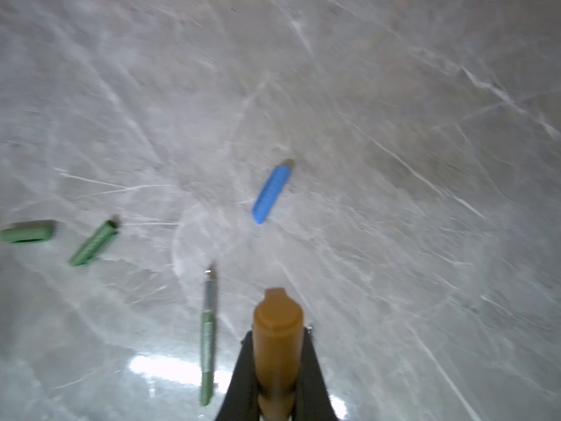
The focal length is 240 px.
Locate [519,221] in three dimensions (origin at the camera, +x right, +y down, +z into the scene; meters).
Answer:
(0.213, 0.009, 0.222)

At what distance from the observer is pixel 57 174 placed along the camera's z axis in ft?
0.849

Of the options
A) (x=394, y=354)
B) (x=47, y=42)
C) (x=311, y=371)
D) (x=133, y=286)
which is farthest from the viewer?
(x=47, y=42)

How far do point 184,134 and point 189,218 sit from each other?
85 mm

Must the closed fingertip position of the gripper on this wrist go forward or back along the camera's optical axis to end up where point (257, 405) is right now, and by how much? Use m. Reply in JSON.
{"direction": "back", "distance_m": 0.027}

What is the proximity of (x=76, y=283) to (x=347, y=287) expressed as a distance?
0.287 m

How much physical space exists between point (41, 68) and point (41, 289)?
0.801ft

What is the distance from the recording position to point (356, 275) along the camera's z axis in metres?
0.227

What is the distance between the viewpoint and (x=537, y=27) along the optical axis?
0.235 metres

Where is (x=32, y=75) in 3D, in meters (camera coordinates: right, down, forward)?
(-0.301, -0.153, 0.271)

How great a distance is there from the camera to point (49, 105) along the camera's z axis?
10.48 inches

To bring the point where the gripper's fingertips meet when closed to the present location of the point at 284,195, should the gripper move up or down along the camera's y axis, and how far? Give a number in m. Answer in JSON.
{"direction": "up", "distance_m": 0.064}

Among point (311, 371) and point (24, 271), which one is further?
point (24, 271)

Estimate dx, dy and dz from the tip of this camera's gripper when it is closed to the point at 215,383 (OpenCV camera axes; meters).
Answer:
(-0.058, 0.108, 0.135)

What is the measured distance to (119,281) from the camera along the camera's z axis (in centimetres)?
24.4

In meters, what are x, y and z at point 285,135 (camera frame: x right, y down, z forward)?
(0.005, -0.072, 0.243)

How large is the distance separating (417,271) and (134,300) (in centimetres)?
28.3

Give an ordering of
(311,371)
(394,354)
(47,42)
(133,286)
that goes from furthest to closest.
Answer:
(47,42), (133,286), (394,354), (311,371)

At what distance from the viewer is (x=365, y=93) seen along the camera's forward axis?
241mm

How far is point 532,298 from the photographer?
217 millimetres

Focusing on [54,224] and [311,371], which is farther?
[54,224]

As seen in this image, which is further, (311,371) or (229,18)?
(229,18)

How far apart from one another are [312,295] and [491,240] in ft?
0.549

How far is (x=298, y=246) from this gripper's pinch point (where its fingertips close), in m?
0.142

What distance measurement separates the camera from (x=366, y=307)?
22.5 cm

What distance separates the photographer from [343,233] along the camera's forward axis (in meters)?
0.231

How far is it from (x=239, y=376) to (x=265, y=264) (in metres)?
0.166
